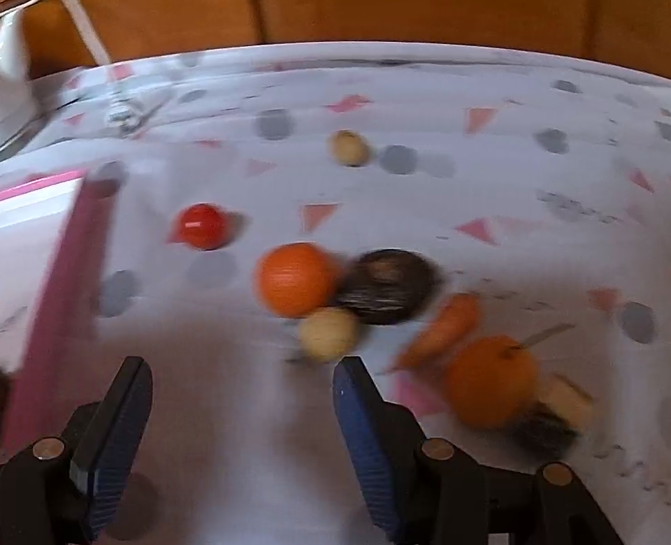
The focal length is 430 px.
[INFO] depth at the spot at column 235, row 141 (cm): 32
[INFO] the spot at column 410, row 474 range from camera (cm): 8
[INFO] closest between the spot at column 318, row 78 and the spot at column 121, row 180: spot at column 121, row 180
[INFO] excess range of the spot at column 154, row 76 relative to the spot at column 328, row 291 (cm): 20
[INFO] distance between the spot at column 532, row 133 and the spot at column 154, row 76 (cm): 38
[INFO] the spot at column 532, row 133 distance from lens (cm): 31
